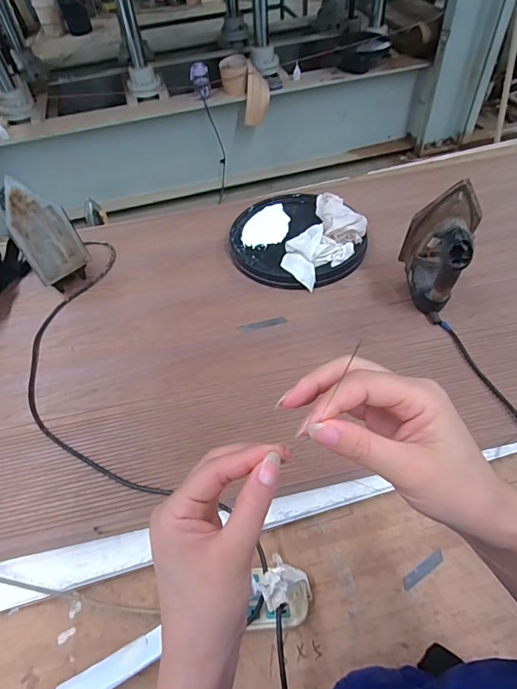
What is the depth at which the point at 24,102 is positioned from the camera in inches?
84.75

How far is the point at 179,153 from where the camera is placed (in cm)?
242.0

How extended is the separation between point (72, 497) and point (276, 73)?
8.003 feet

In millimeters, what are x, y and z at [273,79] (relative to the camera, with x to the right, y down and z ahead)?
(87, -1482, 2319)

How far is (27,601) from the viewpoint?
0.626m

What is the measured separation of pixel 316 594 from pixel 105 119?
2458 mm

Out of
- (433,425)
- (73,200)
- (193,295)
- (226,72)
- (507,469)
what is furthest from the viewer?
(73,200)

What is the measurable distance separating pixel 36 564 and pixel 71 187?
2.302 meters

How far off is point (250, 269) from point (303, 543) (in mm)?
563

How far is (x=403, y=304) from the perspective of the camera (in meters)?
0.860

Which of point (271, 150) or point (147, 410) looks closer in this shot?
point (147, 410)

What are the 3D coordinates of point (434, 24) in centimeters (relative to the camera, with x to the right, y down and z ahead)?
(94.2, -170.8, 221.8)

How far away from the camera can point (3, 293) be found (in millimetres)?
963

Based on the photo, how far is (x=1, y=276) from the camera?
3.216 ft

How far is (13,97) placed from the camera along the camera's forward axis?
2.141 m

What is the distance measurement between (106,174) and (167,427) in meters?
2.193

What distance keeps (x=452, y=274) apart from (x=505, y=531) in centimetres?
56.7

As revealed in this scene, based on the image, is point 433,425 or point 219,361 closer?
point 433,425

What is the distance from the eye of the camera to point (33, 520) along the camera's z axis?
636mm

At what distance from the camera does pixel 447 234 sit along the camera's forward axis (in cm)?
68.5

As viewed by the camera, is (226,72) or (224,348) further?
(226,72)

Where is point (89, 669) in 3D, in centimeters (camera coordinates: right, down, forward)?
(-23.0, 44.1, 56.3)

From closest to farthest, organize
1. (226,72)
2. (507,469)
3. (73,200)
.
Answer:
1. (507,469)
2. (226,72)
3. (73,200)
